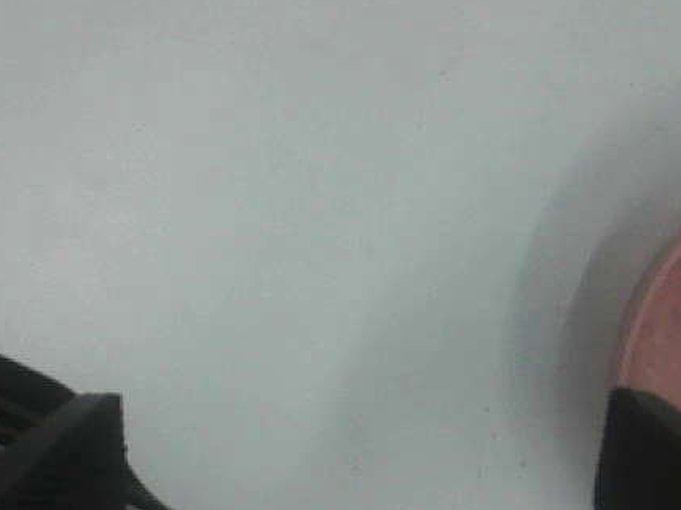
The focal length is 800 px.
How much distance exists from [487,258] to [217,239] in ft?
0.319

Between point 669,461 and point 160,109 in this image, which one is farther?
point 160,109

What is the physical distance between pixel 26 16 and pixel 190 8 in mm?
56

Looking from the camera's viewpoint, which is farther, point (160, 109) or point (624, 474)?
point (160, 109)

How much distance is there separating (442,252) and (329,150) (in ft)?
0.181

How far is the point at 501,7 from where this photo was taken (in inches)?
11.55

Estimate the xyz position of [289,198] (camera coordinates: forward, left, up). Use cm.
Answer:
(28.5, 1.8, 2.0)

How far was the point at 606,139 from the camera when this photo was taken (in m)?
0.293

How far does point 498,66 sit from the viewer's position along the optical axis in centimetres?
29.2

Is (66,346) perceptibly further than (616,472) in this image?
Yes

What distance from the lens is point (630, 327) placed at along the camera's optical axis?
10.97 inches

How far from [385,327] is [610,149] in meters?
0.107

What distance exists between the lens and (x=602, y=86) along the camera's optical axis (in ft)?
0.964

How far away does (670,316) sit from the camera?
0.917 ft

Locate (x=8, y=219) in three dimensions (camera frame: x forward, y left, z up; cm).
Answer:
(27.8, 11.4, 1.2)

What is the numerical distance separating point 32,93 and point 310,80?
0.316 ft

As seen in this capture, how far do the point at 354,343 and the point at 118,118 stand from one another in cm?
11.5

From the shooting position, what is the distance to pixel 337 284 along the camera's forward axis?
28.4 cm

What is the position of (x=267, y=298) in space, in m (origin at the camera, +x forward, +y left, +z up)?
(0.282, 0.026, -0.015)

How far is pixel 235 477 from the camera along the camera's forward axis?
27.7 cm

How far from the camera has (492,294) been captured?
28.7 centimetres
